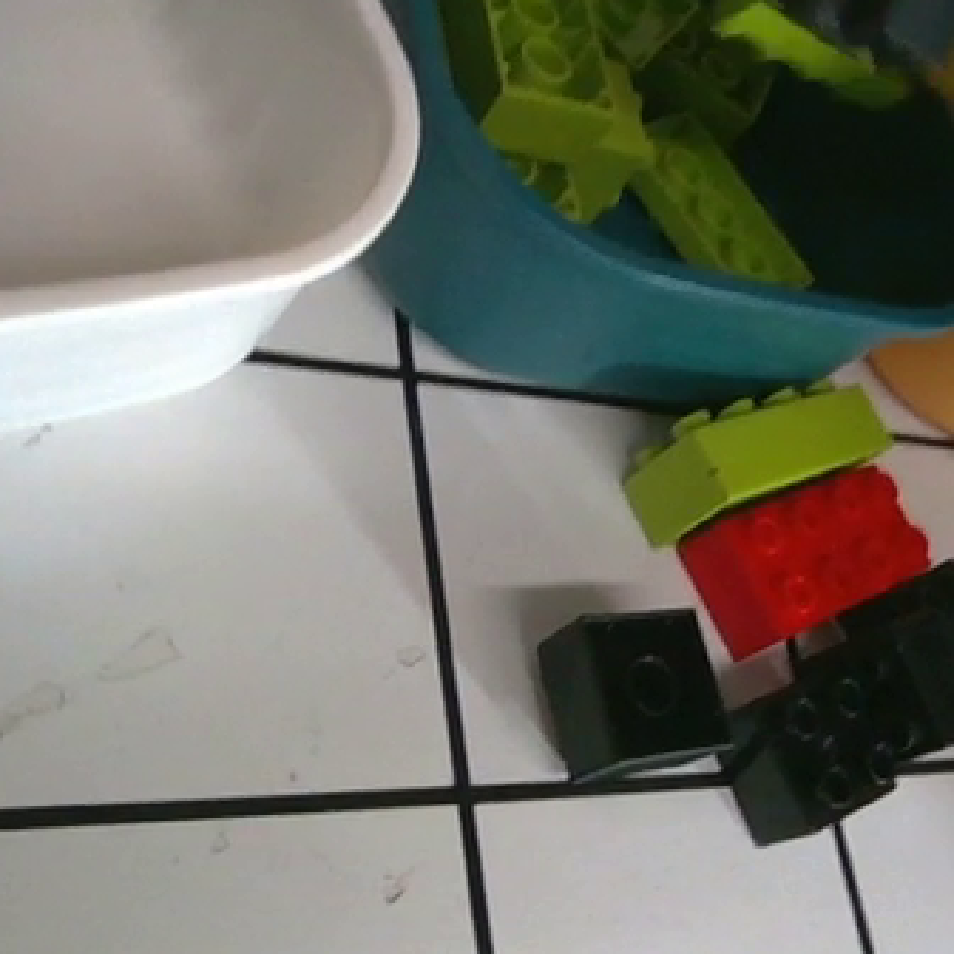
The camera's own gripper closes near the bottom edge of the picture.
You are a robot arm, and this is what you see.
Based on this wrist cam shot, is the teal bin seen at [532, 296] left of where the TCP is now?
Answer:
no
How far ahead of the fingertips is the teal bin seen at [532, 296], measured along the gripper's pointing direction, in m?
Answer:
0.166 metres
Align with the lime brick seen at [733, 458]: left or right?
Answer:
right
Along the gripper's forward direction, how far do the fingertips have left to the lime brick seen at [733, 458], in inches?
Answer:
6.8 inches
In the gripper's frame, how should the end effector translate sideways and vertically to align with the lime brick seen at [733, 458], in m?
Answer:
right by 0.062 metres and down by 0.027 metres
